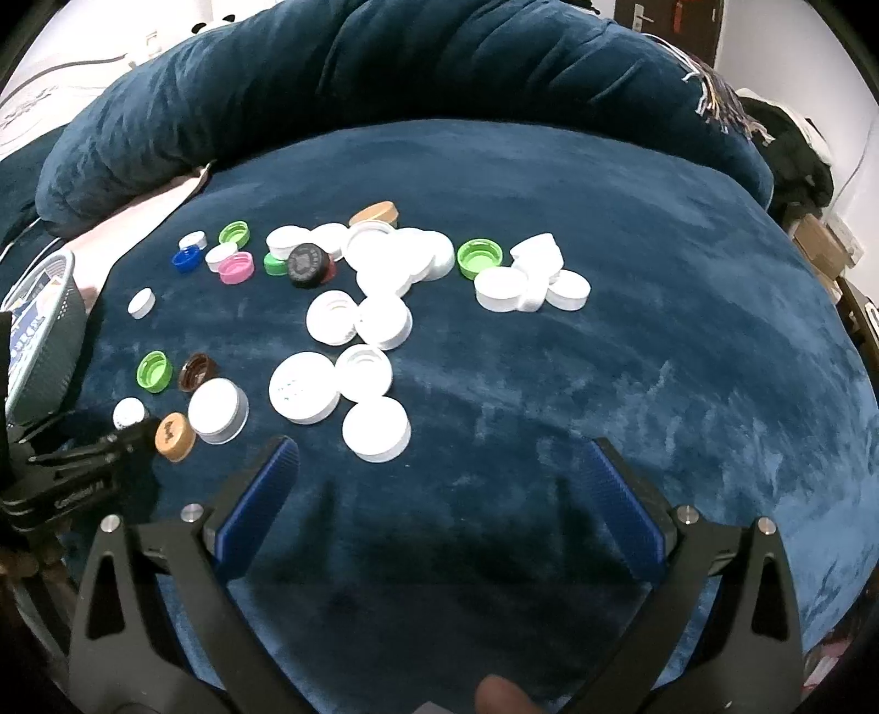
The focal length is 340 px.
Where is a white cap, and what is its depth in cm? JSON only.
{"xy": [377, 430], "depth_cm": 15.3}
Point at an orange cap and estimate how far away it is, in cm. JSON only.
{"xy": [175, 437], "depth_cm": 14.9}
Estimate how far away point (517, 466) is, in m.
0.146
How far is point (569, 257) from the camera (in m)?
0.235
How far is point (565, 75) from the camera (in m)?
0.361
